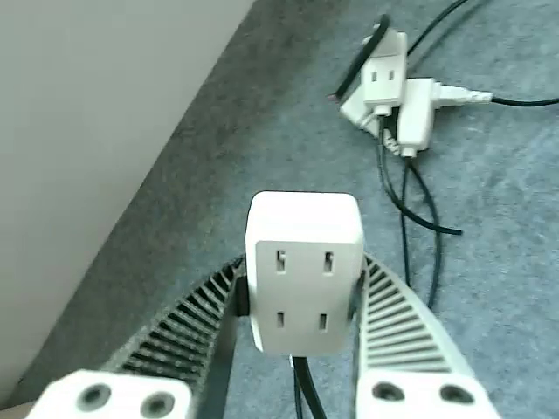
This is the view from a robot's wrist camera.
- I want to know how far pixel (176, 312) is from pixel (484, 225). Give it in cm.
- roughly 25.1 centimetres
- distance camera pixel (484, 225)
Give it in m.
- 0.282 metres.
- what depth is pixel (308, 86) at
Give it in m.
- 0.364 metres or so.
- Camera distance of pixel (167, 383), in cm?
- Roughly 7.5 centimetres from the viewpoint.
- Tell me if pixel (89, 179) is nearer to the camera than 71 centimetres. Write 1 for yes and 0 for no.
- 1
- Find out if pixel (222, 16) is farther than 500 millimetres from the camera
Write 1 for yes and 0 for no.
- 0
